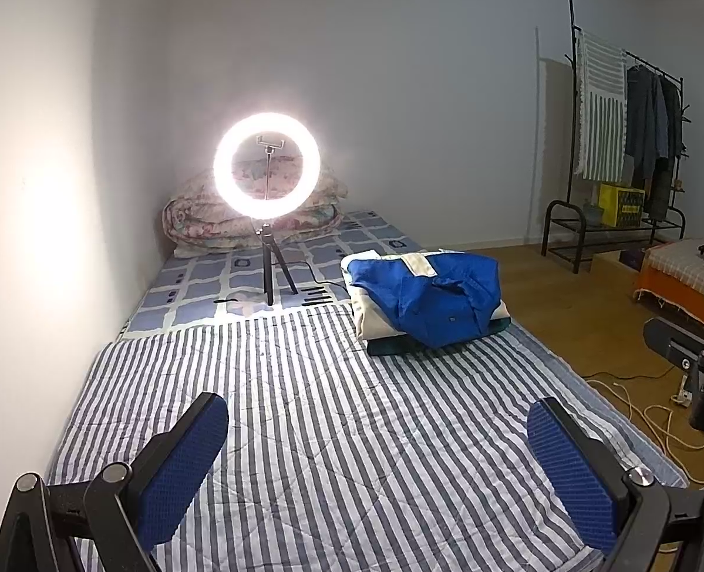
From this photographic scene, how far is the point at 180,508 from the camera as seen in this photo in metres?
0.078

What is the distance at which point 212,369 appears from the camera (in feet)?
2.257

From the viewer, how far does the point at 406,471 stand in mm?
455

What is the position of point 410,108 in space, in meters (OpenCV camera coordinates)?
(0.321, -1.025, 1.862)

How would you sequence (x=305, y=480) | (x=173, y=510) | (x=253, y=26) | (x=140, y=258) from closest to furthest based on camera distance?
1. (x=173, y=510)
2. (x=305, y=480)
3. (x=140, y=258)
4. (x=253, y=26)

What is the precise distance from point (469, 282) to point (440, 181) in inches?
59.96

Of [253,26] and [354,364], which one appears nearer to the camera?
[354,364]

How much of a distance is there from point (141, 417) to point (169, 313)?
0.436 meters

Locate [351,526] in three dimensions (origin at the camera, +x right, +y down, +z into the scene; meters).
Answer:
(-0.005, 0.300, 0.375)

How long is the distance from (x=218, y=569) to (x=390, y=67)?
2.159m

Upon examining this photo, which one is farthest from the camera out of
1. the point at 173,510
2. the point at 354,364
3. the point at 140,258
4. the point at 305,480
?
the point at 140,258

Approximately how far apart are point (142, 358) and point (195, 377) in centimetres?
17.6

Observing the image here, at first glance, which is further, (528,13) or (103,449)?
(528,13)

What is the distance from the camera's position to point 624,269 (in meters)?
1.637

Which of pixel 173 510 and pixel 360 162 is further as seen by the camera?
pixel 360 162

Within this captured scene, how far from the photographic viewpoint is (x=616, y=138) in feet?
5.703

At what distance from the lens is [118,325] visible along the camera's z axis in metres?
0.860

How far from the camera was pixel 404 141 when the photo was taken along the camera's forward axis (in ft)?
6.350

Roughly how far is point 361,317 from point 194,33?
1.822 meters

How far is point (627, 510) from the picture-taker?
5.2 cm

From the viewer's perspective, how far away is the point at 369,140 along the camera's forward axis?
6.191 feet

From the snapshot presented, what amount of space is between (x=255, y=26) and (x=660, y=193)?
2881mm

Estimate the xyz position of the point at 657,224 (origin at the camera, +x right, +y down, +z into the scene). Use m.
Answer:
(2.546, -0.547, 2.153)
